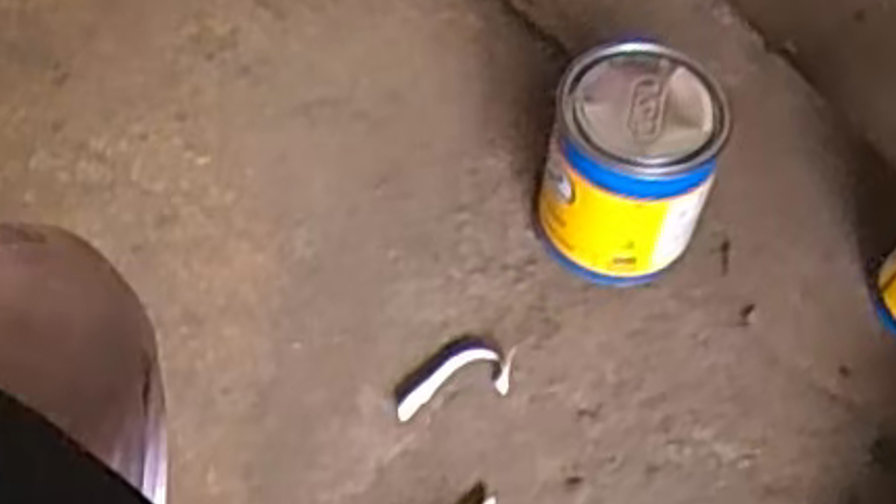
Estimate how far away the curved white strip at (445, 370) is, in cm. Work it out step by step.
Endpoints: (395, 391), (514, 358)
Actual size ≈ 8.0 cm
Apparent size = sqrt((514 - 395)^2 + (391 - 358)^2) = 123 px
Focal length ≈ 1220 px
Distance = focal length * actual size / apparent size = 1220 * 8.0 / 123 = 79.3 cm
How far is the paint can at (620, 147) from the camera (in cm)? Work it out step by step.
Endpoints: (631, 39), (631, 283)
Actual size ≈ 16.1 cm
Apparent size = 283 - 39 = 244 px
Distance = focal length * actual size / apparent size = 1220 * 16.1 / 244 = 80.5 cm
